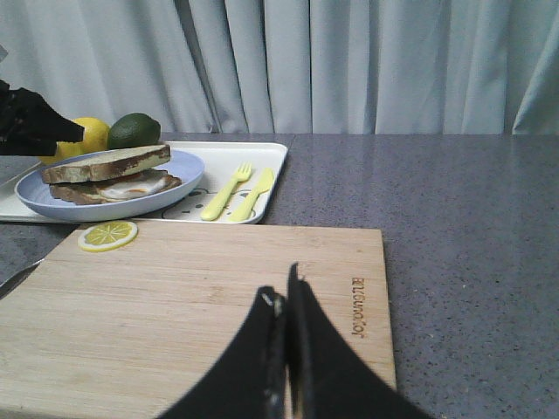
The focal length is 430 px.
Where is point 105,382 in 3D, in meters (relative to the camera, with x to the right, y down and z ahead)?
(-0.114, 0.122, 0.288)

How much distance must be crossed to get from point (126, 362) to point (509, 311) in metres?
0.300

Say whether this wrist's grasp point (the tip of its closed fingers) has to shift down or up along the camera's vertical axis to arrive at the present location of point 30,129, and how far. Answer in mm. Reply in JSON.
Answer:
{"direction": "up", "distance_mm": 115}

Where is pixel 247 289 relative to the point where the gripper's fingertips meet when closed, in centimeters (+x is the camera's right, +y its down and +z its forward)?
(-2.8, 4.5, 25.0)

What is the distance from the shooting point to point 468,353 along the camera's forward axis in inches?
12.50

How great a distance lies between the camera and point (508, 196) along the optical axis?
1.745 feet

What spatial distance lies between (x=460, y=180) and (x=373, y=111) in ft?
0.751

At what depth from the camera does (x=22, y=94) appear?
513 mm

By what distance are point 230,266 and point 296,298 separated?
0.302 meters

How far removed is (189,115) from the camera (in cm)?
81.2

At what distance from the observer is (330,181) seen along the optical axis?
1.957 feet

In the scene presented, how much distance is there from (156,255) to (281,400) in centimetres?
36.8

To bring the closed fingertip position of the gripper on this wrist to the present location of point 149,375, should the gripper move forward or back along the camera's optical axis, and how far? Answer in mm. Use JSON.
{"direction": "forward", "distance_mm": 175}

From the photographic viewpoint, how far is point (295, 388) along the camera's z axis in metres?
0.088

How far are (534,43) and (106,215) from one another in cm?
66.7

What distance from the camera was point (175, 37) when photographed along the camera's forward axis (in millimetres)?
722

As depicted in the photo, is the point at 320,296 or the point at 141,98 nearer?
the point at 320,296

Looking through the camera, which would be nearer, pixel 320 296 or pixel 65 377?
pixel 65 377

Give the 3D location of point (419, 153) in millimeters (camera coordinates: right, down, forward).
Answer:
(223, -72, 673)

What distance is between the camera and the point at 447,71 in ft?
2.304

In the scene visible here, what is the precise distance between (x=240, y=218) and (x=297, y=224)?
0.066 metres

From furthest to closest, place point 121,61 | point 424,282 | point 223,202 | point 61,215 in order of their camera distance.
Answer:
point 121,61 → point 223,202 → point 61,215 → point 424,282

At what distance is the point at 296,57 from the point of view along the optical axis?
28.22 inches

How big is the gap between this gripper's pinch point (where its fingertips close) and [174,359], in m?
0.216

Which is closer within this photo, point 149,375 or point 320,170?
point 149,375

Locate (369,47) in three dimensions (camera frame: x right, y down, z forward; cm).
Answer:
(14.8, -24.4, 69.4)

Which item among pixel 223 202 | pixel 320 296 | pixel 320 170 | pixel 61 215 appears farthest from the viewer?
pixel 320 170
